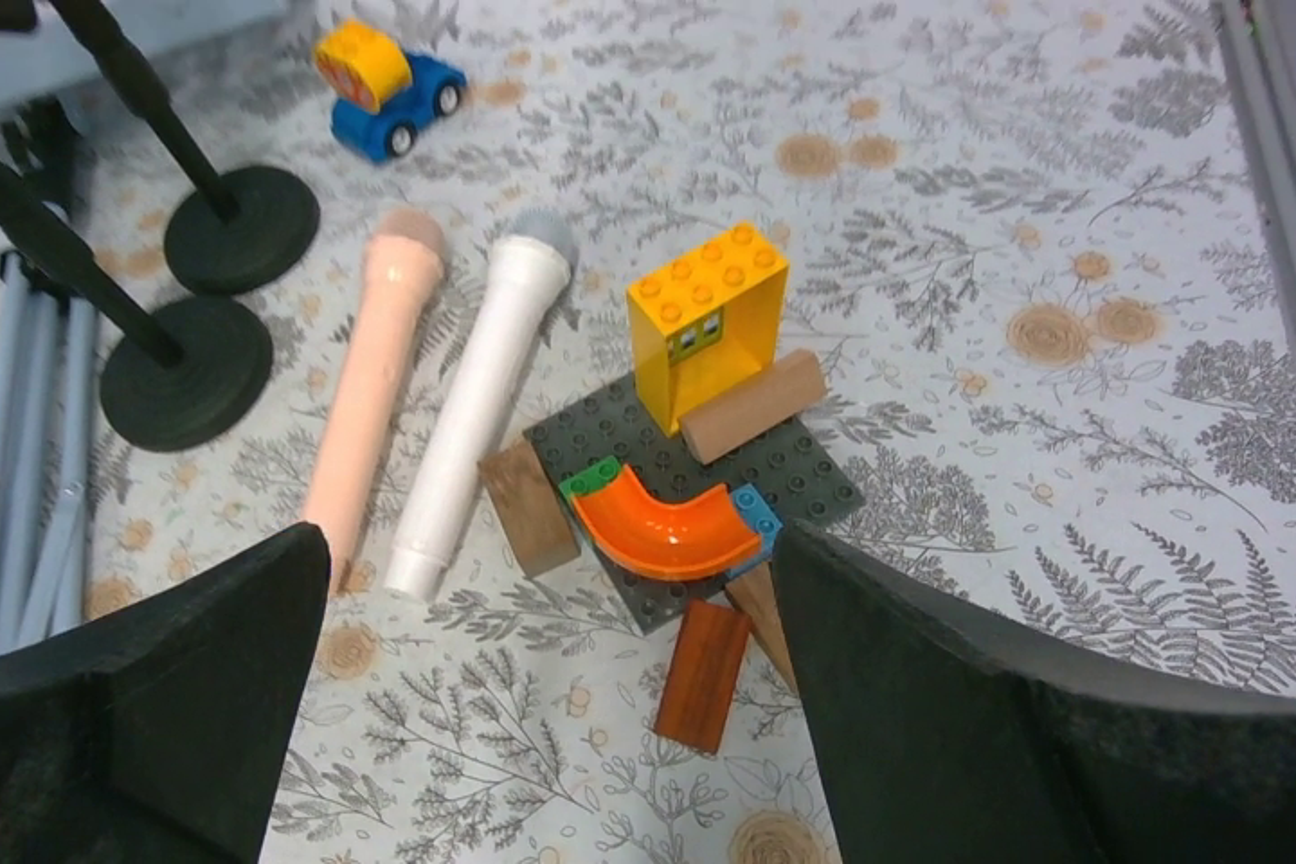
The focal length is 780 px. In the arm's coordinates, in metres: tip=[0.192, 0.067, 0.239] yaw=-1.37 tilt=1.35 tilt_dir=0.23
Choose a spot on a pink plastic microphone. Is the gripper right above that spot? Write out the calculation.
Pink plastic microphone: pixel (404, 251)
Where the gripper would land: (635, 711)
Error right in the picture ≈ -0.116 m
Error up in the picture ≈ 0.251 m
Picture right, in the arm's axes = (cos(yaw), sin(yaw)) = (cos(-1.37), sin(-1.37)) = (0.199, -0.980)
Picture up, in the arm's axes = (-sin(yaw), cos(yaw)) = (0.980, 0.199)
Move = error right × picture right + error up × picture up = -0.116 × (0.199, -0.980) + 0.251 × (0.980, 0.199) = (0.223, 0.164) m
Goal = tip + move = (0.192, 0.067) + (0.223, 0.164) = (0.415, 0.231) m
Length of the move = √(0.223² + 0.164²) = 0.277 m
Lined up (within 0.02 m)? 0.277 ≥ 0.02, so no
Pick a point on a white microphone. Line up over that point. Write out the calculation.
White microphone: pixel (531, 260)
Where the gripper would land: (635, 711)
Error right in the picture ≈ -0.042 m
Error up in the picture ≈ 0.236 m
Picture right, in the arm's axes = (cos(yaw), sin(yaw)) = (cos(-1.37), sin(-1.37)) = (0.199, -0.980)
Picture up, in the arm's axes = (-sin(yaw), cos(yaw)) = (0.980, 0.199)
Move = error right × picture right + error up × picture up = -0.042 × (0.199, -0.980) + 0.236 × (0.980, 0.199) = (0.223, 0.088) m
Goal = tip + move = (0.192, 0.067) + (0.223, 0.088) = (0.415, 0.155) m
Length of the move = √(0.223² + 0.088²) = 0.240 m
Lined up to begin with (within 0.02 m)? 0.240 ≥ 0.02, so no
